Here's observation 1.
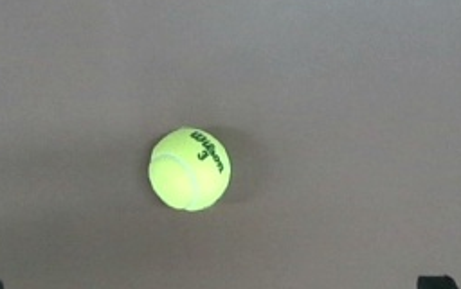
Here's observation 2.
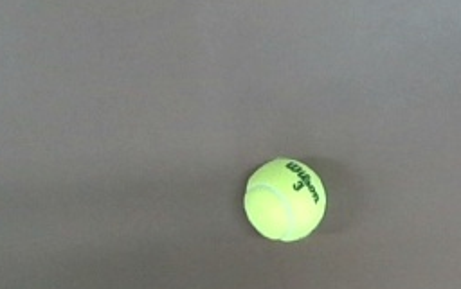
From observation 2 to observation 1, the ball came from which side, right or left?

right

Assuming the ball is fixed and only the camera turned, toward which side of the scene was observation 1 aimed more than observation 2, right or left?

right

